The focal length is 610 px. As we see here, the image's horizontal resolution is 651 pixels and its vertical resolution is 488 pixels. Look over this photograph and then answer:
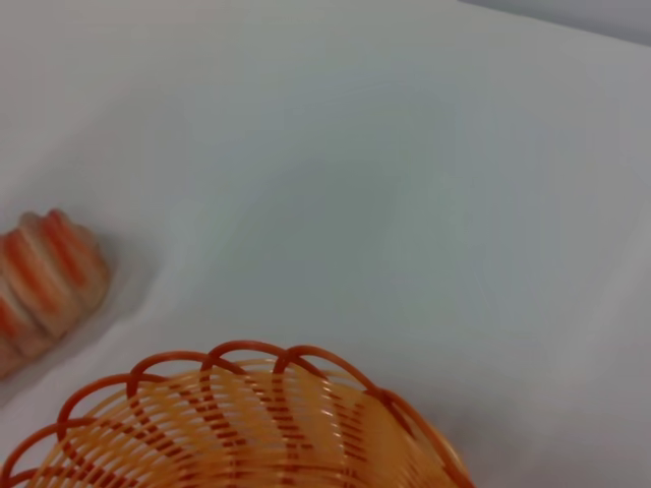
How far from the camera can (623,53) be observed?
0.33 metres

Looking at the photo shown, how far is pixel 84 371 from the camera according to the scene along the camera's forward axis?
0.30 m

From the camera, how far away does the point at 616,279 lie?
0.876 ft

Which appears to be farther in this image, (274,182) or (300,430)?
(274,182)

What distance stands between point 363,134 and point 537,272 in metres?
0.12

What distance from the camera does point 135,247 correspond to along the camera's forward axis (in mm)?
332

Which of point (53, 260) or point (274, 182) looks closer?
point (53, 260)

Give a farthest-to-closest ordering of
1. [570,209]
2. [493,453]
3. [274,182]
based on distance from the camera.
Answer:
1. [274,182]
2. [570,209]
3. [493,453]

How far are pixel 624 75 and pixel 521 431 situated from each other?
198mm

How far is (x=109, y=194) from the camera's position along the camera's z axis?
35.6cm

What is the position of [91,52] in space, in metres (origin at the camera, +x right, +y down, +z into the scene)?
(-0.168, -0.134, 0.432)

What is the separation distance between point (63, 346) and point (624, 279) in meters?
0.26

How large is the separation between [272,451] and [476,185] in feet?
0.52

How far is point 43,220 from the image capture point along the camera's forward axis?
30.5cm

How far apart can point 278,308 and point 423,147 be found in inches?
4.55

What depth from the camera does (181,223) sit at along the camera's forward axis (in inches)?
13.16

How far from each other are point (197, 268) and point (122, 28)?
221 mm

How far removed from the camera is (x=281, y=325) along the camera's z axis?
0.29 meters

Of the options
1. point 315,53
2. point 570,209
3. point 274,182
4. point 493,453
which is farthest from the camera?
point 315,53

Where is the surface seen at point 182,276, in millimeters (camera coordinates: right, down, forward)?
(-77, 16, 316)

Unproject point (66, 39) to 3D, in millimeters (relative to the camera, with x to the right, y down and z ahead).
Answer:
(-191, -148, 448)

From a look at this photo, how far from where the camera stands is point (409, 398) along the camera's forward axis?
258 millimetres

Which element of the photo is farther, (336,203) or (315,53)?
(315,53)
